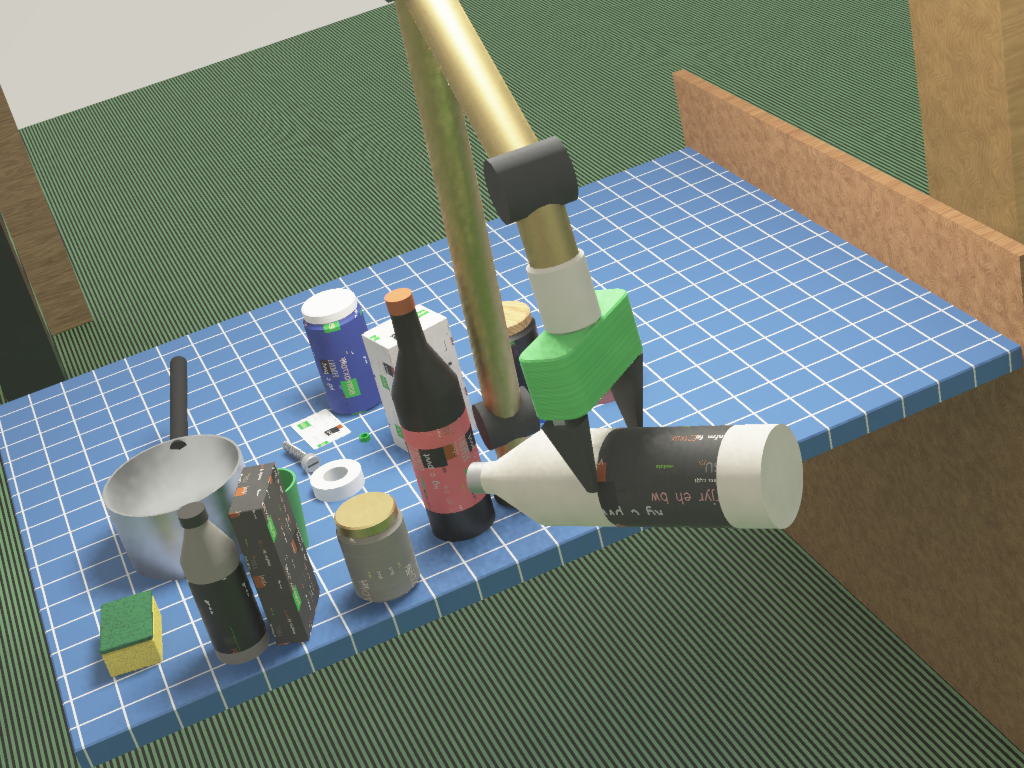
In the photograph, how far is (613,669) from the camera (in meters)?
2.75

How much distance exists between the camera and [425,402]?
71.07 inches

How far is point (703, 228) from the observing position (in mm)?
2450

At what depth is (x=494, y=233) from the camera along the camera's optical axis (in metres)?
2.60

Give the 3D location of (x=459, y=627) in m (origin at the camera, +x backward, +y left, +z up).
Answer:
(-2.945, 0.093, -0.430)

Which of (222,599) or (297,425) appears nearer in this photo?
(222,599)

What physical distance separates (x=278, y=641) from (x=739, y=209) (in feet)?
3.43

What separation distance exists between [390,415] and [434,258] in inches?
21.35

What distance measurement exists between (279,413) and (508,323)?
0.40 metres

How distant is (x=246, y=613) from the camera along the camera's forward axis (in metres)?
1.77

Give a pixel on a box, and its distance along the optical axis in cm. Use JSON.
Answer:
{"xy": [275, 553], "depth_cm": 174.0}

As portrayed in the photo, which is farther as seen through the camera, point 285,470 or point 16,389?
point 16,389

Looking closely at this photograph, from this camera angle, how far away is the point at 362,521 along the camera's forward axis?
5.856 feet

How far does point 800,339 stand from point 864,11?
10.860 feet

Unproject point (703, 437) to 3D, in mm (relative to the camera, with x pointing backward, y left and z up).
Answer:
(-1410, -162, -45)

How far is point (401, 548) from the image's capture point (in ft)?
5.92

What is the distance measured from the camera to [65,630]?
191.9cm

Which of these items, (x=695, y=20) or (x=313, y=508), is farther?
(x=695, y=20)
